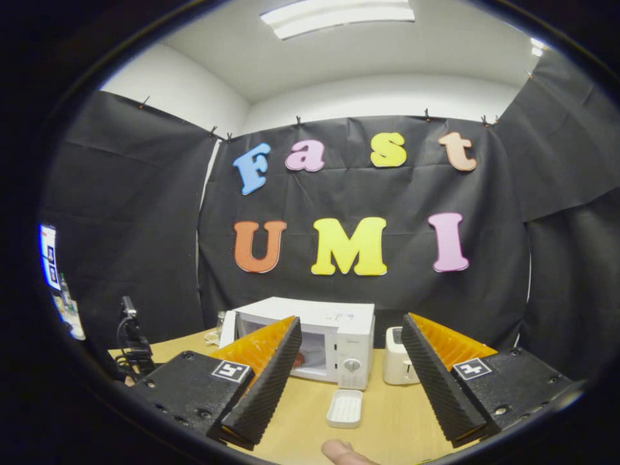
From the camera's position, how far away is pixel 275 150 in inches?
46.27

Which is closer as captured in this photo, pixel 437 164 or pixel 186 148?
pixel 437 164

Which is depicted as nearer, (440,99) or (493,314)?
(493,314)

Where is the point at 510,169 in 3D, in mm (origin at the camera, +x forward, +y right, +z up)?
(664, 1043, 405)

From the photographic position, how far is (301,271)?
1000 millimetres

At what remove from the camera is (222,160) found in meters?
1.253

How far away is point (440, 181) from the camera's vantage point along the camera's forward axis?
844mm

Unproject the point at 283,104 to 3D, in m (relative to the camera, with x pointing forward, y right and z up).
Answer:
(1.781, -0.340, 1.501)

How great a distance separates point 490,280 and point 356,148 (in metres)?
1.050

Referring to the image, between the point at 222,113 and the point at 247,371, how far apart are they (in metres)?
2.413

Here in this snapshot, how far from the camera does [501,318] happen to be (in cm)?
58.7

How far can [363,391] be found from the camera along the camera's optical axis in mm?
416

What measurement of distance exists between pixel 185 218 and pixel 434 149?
1520 millimetres

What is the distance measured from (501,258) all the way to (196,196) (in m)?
1.760

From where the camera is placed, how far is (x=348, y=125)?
1.093m

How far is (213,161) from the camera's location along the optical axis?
4.316 ft

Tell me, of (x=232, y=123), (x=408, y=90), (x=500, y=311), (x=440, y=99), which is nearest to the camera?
(x=500, y=311)

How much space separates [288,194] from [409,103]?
1.195m

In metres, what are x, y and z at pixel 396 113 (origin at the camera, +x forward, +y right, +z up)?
(1.023, 0.509, 0.858)

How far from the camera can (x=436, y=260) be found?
79.2 cm

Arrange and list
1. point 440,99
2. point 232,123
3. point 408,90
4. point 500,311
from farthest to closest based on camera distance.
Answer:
point 232,123 → point 408,90 → point 440,99 → point 500,311

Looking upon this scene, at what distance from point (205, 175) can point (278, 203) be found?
0.620m

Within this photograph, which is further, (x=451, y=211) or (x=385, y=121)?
(x=385, y=121)
